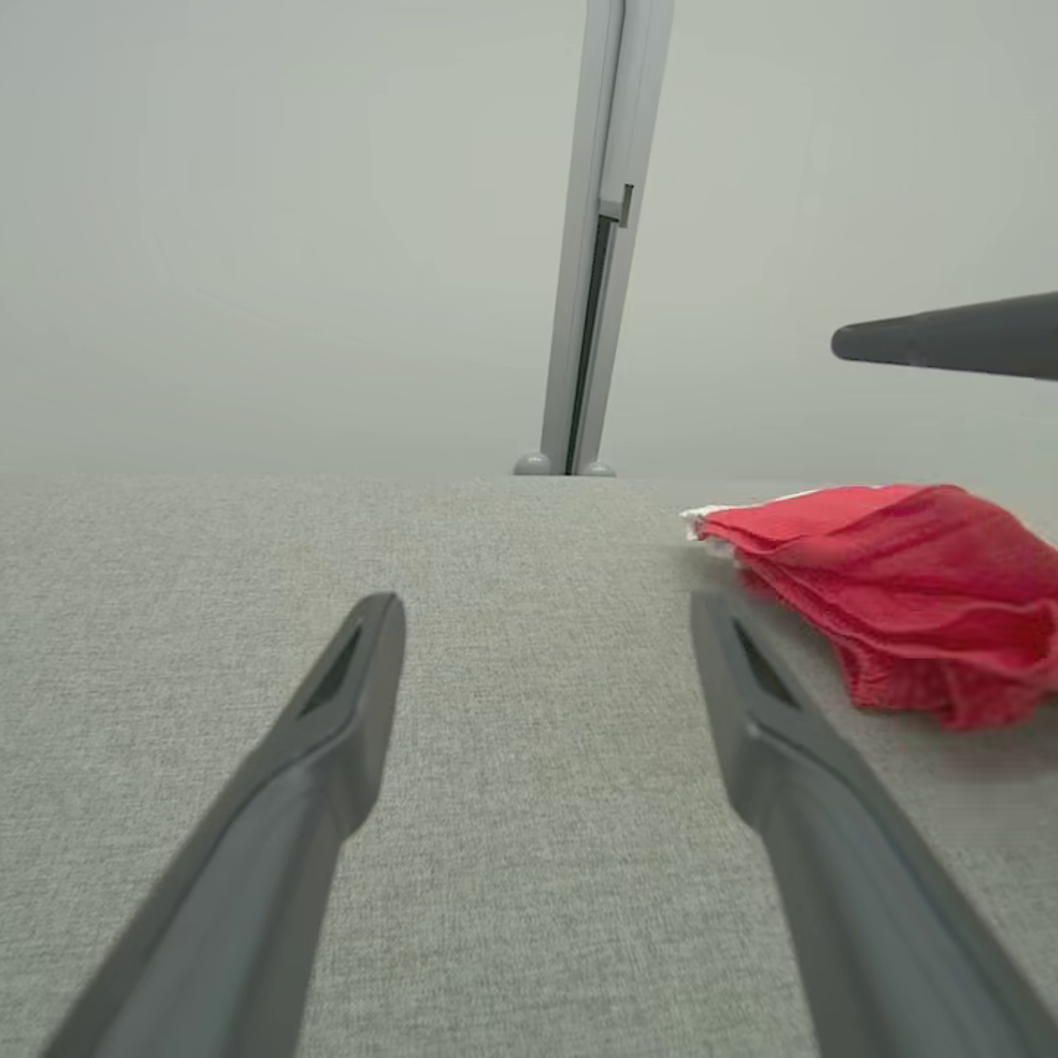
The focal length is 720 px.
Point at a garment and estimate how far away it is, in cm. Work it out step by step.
Position in the image: (972, 626)
Endpoints: (969, 495), (976, 727)
Apparent size = sqrt((976 - 969)**2 + (727 - 495)**2) = 232 px
Real size ~ 9.0 cm
Depth = focal length * real size / apparent size = 720 * 9.0 / 232 = 27.9 cm
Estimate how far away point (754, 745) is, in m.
0.079
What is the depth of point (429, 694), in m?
0.247
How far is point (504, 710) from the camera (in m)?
0.244
